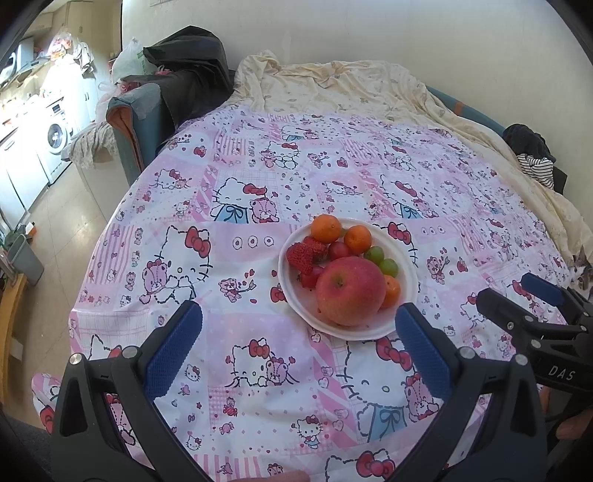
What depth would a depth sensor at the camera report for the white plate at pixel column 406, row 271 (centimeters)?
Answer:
31.2 centimeters
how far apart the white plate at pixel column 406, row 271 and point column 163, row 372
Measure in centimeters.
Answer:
32.6 centimeters
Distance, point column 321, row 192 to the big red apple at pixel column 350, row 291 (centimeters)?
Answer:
24.1 centimeters
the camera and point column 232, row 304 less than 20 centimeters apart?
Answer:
no
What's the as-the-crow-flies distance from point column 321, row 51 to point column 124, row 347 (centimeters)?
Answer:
169.9 centimeters
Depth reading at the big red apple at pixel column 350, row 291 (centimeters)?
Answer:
22.5 centimeters
